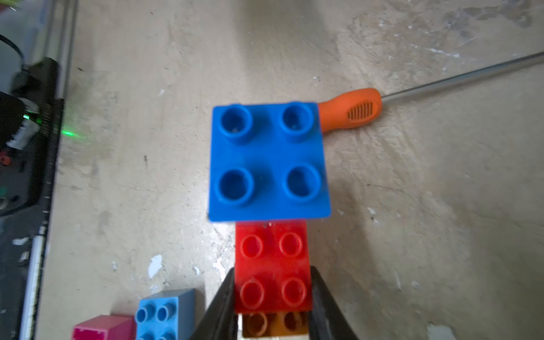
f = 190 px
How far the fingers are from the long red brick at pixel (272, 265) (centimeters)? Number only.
2.4
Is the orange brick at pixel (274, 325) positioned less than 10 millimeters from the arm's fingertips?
No.
